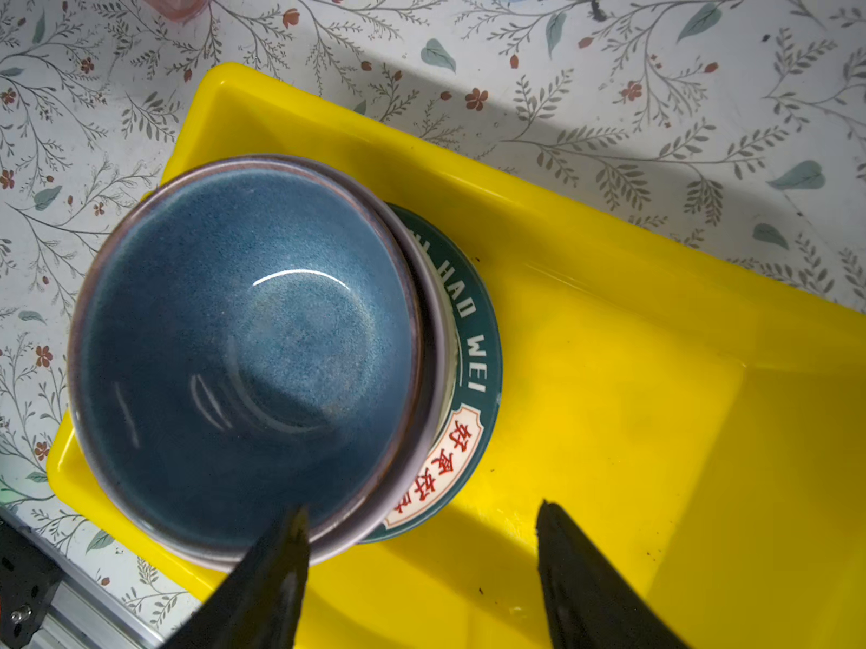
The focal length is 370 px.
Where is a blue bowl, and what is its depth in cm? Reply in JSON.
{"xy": [247, 377], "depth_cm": 19.6}
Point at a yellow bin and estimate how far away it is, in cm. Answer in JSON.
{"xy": [731, 422], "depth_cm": 22.4}
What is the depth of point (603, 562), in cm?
7.4
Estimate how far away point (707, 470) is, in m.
0.226
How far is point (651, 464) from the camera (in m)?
0.234
